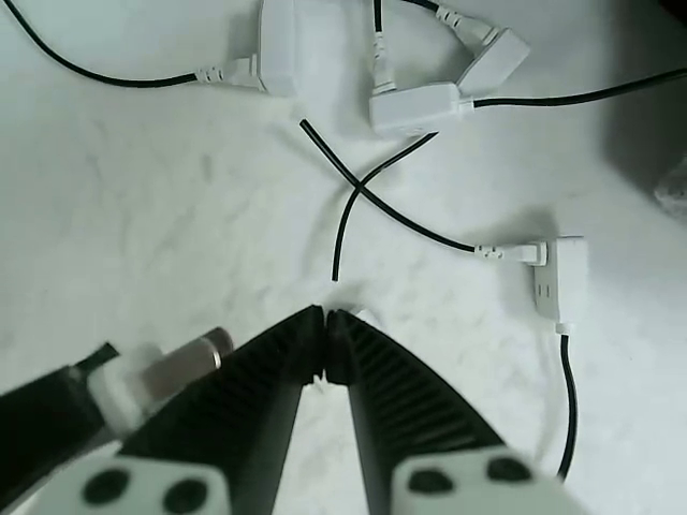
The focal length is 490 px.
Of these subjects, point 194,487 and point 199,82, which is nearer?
point 194,487

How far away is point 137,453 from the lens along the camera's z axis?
3.17 inches

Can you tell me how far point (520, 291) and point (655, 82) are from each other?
0.153 metres

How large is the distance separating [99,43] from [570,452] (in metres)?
0.373

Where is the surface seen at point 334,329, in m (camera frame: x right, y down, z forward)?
(-0.001, 0.020, 0.124)

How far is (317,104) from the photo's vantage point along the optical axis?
30.1 cm

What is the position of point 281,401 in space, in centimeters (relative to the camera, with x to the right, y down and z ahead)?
(-1.2, 3.1, 10.0)

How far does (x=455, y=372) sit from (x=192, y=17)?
0.270 m

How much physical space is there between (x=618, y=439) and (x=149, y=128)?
1.114ft

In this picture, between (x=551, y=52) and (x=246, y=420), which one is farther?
(x=551, y=52)

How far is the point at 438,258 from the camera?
296 millimetres

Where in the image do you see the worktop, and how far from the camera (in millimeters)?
[160,205], 293 millimeters

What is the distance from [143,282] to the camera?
28.9cm

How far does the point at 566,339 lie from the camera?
291 millimetres

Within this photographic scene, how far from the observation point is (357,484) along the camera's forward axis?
28.4cm

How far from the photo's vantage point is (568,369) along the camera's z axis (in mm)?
290

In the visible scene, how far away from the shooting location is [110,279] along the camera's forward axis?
0.289 m
